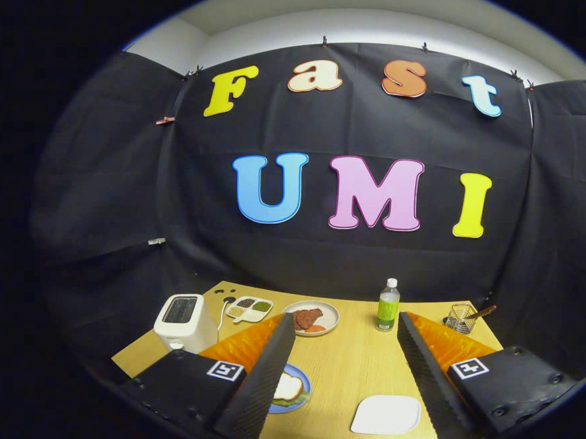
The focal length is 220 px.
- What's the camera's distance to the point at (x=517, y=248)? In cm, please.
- Approximately 55.1 cm
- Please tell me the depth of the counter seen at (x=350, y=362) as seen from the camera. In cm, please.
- Approximately 44.0 cm
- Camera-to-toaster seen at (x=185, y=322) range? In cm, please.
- Approximately 43.7 cm
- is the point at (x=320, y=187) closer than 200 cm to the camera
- Yep
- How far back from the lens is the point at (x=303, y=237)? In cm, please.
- Approximately 86.7 cm
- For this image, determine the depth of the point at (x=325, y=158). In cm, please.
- Approximately 78.3 cm
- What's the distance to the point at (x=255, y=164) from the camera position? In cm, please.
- Approximately 88.3 cm
